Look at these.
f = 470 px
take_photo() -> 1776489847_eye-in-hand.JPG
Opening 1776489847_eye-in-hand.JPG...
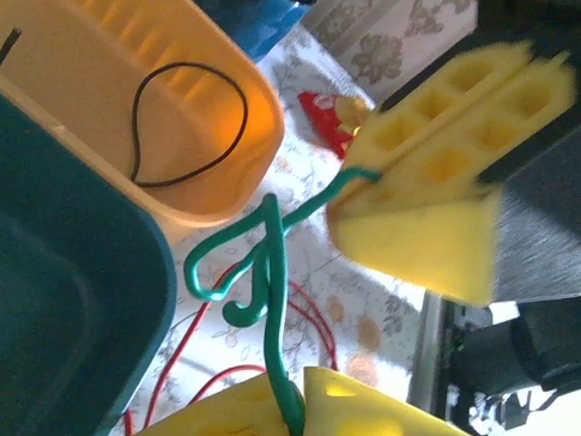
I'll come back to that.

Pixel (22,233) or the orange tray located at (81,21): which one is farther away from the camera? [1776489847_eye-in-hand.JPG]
the orange tray located at (81,21)
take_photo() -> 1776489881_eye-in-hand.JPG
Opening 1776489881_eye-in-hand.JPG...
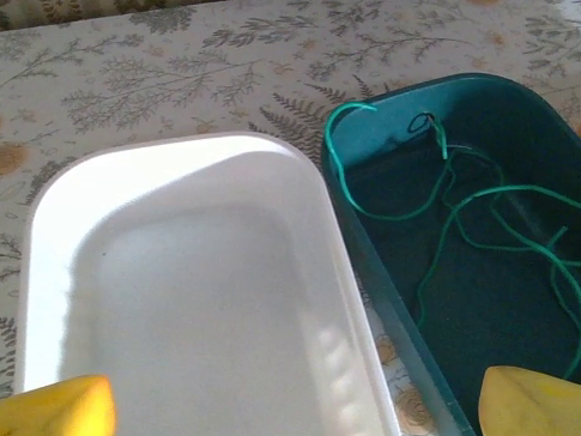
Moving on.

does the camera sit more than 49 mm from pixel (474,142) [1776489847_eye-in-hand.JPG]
yes
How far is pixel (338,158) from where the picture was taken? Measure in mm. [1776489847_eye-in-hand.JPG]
473 mm
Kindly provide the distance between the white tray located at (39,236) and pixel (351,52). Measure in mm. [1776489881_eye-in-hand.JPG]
298 mm
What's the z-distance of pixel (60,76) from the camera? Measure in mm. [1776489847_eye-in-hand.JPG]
295 mm
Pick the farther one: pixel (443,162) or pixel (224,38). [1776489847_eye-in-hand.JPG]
pixel (224,38)
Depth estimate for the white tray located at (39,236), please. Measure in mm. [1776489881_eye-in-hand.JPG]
243 mm
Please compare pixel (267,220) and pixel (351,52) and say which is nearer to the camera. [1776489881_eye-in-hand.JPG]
pixel (267,220)
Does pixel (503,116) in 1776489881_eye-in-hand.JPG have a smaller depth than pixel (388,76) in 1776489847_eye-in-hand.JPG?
yes
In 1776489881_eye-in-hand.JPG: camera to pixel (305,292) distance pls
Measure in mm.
298 mm
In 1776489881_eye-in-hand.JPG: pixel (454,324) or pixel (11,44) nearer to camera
pixel (454,324)
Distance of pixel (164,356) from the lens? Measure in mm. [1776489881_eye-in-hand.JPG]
274 mm
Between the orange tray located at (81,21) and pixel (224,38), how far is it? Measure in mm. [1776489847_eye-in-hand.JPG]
103 mm
